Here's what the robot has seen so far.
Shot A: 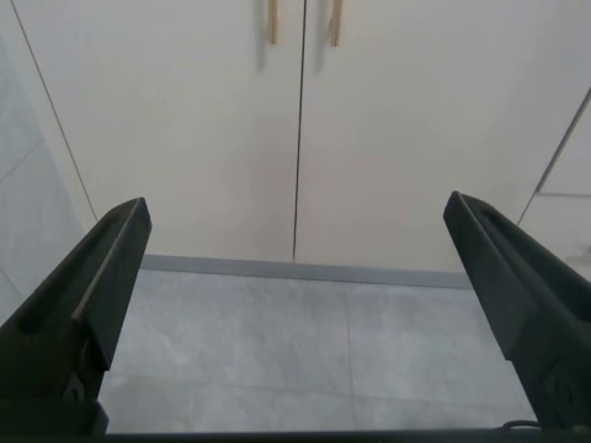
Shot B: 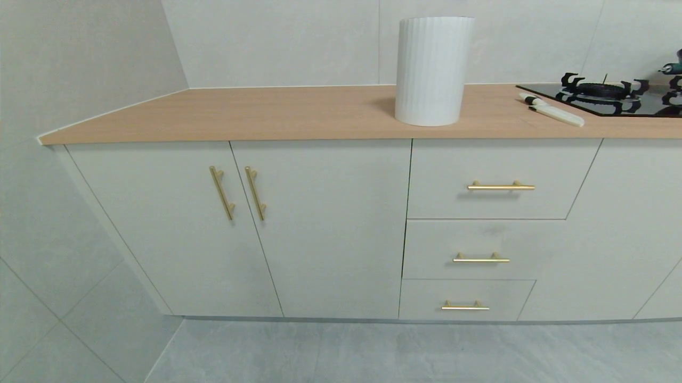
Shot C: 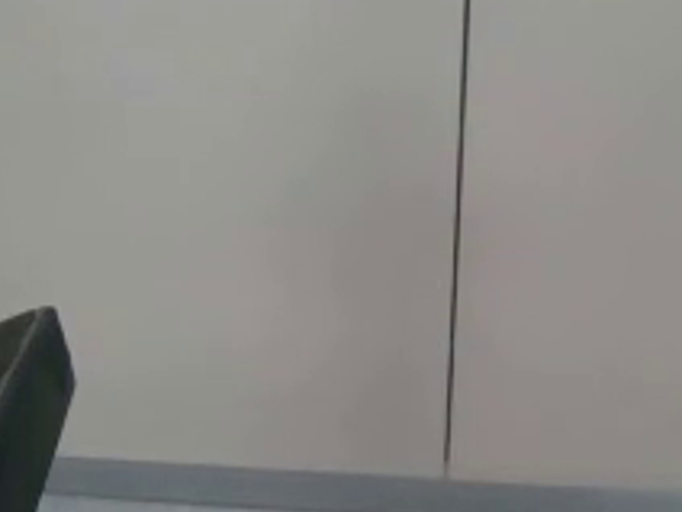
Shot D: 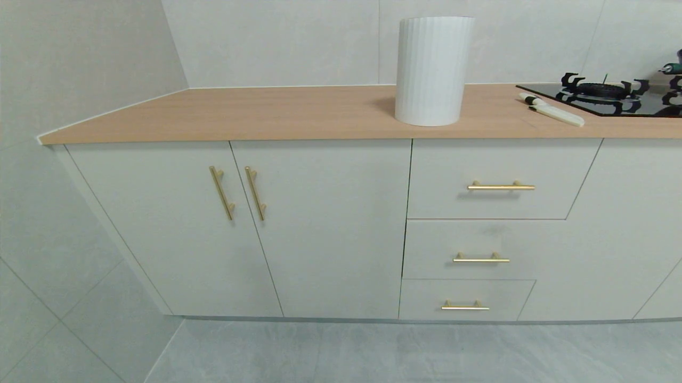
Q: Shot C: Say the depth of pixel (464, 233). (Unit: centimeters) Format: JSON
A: {"answer_cm": 70.7}
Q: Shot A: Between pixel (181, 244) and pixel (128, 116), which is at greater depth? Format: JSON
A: {"answer": "pixel (181, 244)"}
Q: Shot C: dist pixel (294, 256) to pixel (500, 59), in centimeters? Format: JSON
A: {"answer_cm": 20.3}
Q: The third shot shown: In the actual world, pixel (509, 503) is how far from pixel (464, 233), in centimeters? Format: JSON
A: {"answer_cm": 35.0}
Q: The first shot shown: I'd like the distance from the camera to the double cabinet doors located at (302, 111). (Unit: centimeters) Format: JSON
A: {"answer_cm": 62.9}
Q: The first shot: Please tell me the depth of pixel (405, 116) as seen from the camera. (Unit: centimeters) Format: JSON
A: {"answer_cm": 62.7}
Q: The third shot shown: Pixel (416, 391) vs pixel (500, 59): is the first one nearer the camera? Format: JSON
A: {"answer": false}
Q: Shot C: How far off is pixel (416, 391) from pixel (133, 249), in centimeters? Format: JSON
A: {"answer_cm": 23.7}
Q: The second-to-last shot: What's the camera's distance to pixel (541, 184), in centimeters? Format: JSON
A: {"answer_cm": 67.6}
